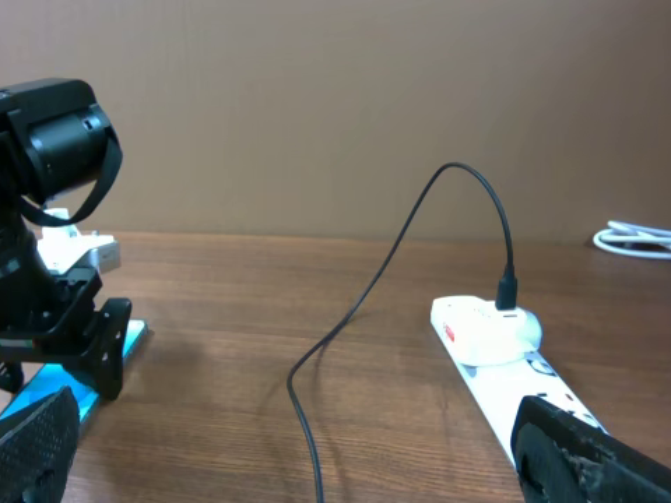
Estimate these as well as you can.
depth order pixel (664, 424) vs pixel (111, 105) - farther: Pixel (111, 105).
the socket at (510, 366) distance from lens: 0.357 m.
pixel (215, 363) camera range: 0.391 m.
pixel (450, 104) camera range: 0.572 m.
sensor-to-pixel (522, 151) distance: 0.594 m.
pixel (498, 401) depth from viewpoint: 0.335 m.
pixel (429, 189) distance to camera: 0.620 m.
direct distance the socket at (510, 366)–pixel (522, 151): 0.336 m.
